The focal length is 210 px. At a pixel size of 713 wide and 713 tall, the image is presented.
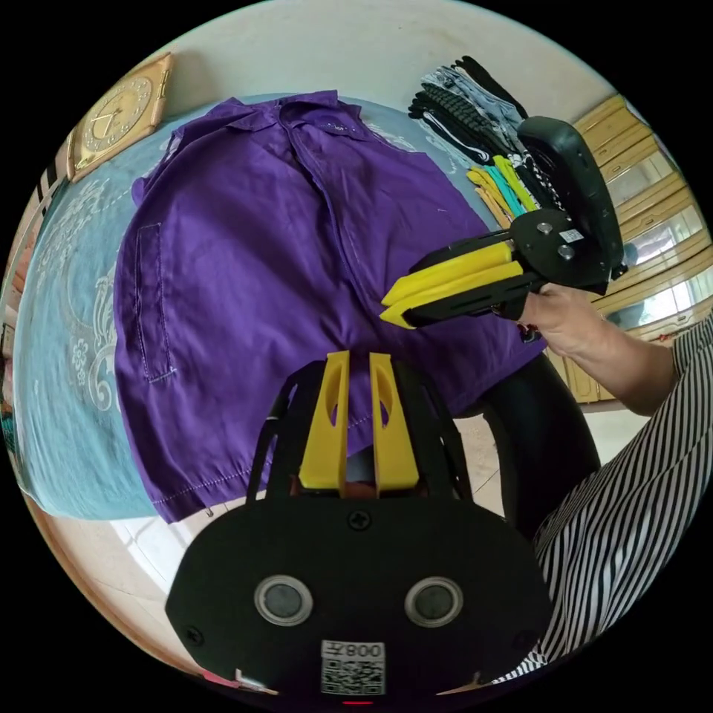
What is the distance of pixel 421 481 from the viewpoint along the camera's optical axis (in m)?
0.063

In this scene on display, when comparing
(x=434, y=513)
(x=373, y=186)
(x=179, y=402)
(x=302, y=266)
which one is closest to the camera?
(x=434, y=513)

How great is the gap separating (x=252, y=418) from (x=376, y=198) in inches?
13.46

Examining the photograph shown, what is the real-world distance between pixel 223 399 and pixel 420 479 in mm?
172

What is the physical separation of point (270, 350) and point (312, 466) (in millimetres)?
135

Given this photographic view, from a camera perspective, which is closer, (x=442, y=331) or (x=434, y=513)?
(x=434, y=513)

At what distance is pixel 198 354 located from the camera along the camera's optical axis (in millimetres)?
160

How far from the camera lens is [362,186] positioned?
10.31 inches

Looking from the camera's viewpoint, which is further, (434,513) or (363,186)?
(363,186)

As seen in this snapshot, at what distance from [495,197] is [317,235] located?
55.0 centimetres

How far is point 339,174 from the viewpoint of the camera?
245mm

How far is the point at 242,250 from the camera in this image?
179 mm

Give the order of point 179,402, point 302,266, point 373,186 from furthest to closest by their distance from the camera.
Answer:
point 373,186, point 302,266, point 179,402

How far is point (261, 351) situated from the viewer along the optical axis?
175 millimetres

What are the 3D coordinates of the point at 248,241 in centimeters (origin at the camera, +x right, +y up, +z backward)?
(-11.8, 13.0, -18.3)

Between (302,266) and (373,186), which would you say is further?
(373,186)

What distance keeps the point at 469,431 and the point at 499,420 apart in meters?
0.780

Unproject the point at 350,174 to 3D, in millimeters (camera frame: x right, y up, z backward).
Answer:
(-13, 307, -259)

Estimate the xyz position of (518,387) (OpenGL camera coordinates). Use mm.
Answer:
(273, -43, -296)

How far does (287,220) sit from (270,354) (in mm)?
162

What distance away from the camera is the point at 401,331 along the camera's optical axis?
221mm

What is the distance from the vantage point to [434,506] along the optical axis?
0.160 ft

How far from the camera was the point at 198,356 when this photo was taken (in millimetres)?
160
